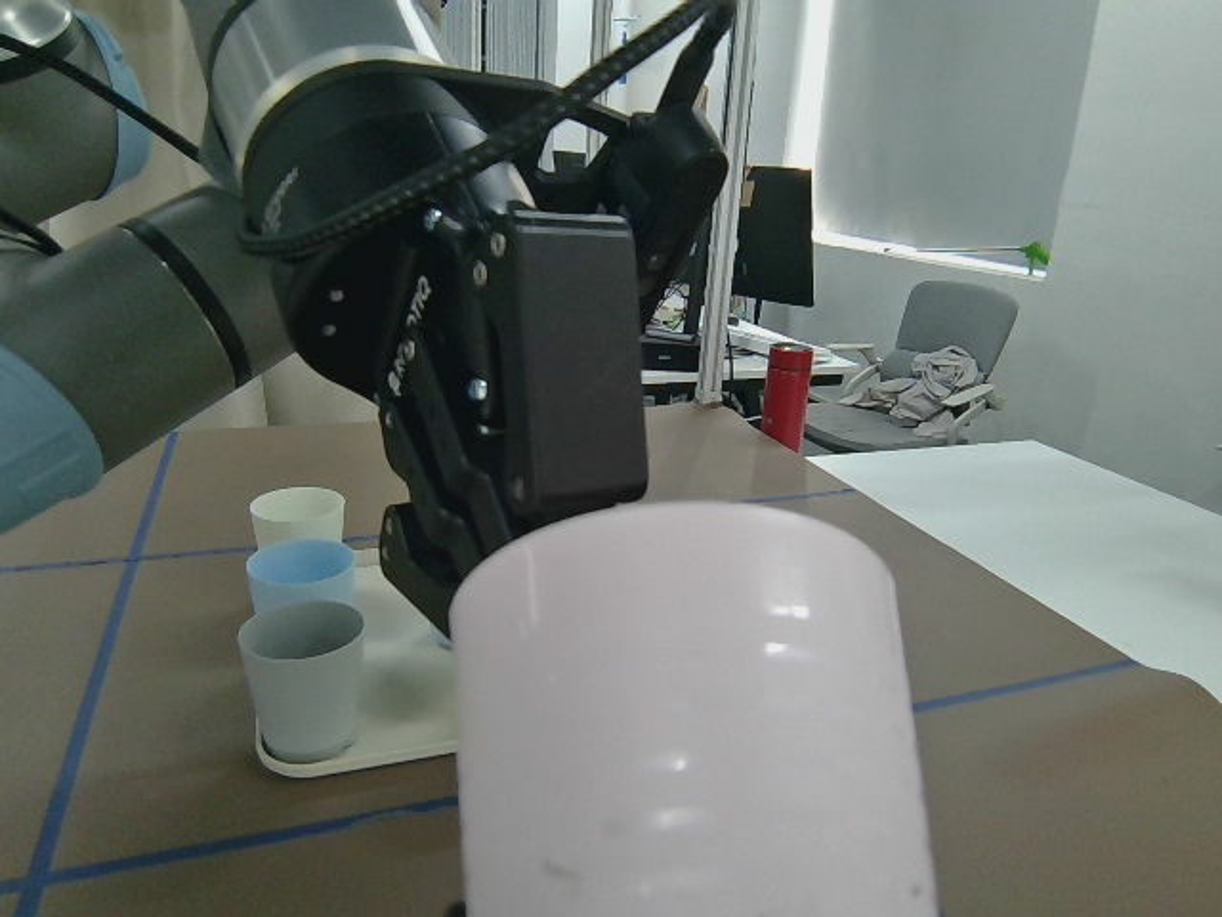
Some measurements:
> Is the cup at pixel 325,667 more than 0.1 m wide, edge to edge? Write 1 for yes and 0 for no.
0
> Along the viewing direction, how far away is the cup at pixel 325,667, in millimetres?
Somewhere near 539 mm.
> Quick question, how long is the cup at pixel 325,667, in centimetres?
Estimated 10.0 cm.
